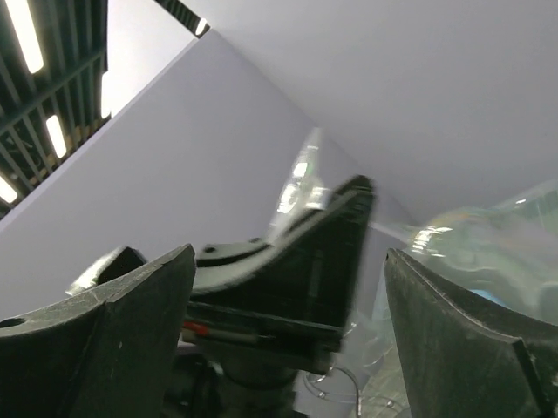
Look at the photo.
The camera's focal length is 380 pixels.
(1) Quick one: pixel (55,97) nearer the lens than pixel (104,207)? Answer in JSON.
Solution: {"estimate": false}
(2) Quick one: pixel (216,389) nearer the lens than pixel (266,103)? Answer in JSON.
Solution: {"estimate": true}
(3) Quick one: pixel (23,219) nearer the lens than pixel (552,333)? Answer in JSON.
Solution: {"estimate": false}
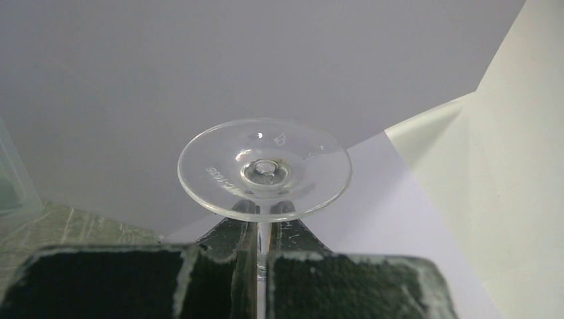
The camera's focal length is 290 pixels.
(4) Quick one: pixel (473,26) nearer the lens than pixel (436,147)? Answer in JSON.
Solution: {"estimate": true}
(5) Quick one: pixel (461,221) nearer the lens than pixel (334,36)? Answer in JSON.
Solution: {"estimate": false}
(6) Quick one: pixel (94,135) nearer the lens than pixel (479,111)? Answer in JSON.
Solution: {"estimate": true}
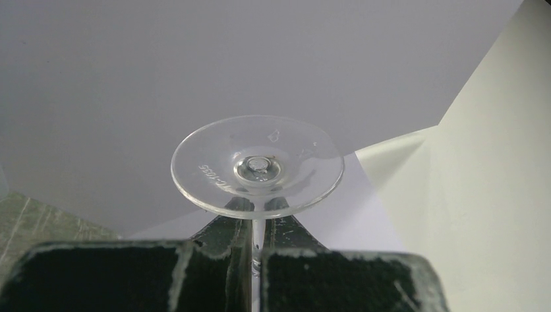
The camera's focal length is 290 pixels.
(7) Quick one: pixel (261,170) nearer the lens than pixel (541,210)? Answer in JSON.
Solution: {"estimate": true}
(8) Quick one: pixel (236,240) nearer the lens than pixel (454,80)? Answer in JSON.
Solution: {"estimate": true}
